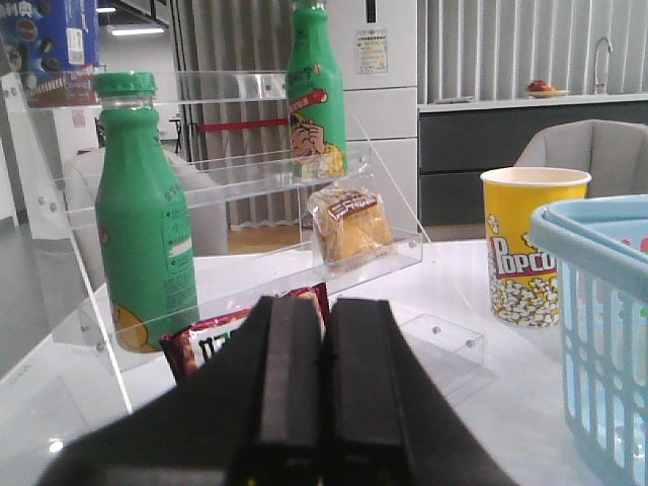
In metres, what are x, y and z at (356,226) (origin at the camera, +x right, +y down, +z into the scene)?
(0.033, 0.006, 0.508)

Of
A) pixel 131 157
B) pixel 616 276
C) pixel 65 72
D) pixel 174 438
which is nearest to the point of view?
pixel 174 438

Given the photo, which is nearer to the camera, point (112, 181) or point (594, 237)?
point (594, 237)

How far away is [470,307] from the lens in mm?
664

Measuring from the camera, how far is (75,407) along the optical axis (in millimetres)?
492

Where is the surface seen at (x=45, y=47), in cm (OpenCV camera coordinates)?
(-24.1, -14.9, 43.1)

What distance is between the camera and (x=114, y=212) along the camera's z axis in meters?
0.356

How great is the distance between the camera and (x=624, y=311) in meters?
0.298

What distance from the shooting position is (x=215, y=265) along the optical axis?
0.902 m

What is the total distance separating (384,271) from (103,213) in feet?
0.928

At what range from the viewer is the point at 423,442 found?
7.0 cm

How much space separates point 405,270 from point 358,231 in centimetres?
33.3

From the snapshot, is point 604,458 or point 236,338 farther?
point 604,458

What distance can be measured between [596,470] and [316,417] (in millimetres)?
387

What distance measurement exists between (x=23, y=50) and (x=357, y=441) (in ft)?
1.570

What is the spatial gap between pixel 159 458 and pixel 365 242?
0.459 metres

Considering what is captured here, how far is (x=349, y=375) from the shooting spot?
0.274 feet

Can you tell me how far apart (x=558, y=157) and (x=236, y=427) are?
70.80 inches

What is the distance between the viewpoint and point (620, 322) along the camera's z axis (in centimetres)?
32.4

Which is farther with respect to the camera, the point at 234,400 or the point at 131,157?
the point at 131,157

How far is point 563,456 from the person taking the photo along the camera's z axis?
1.288ft

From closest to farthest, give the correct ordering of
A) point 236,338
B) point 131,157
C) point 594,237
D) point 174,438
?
point 174,438 → point 236,338 → point 594,237 → point 131,157

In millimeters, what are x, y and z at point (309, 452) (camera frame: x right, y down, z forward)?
(-2, 33, 71)
